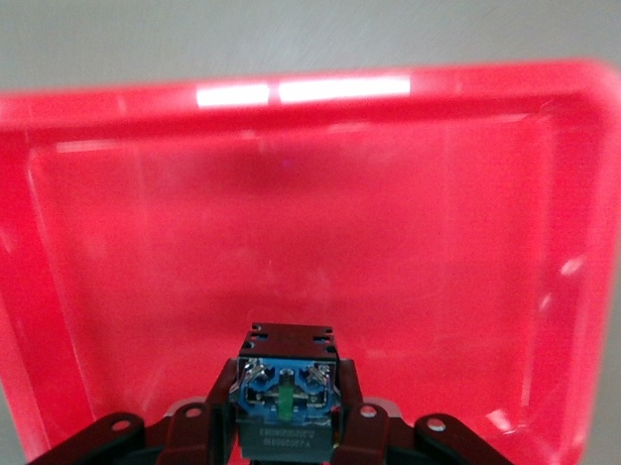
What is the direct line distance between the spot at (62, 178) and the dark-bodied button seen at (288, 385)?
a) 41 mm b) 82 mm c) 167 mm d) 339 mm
c
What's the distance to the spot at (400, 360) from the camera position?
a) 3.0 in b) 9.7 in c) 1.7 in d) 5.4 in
b
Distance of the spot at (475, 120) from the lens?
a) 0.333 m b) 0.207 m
b
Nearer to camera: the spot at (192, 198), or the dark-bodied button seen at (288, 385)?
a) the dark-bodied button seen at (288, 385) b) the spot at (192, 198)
a
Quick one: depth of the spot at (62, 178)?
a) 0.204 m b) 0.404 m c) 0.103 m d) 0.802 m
a
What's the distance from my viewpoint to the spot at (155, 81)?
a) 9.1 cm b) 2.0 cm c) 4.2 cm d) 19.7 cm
d
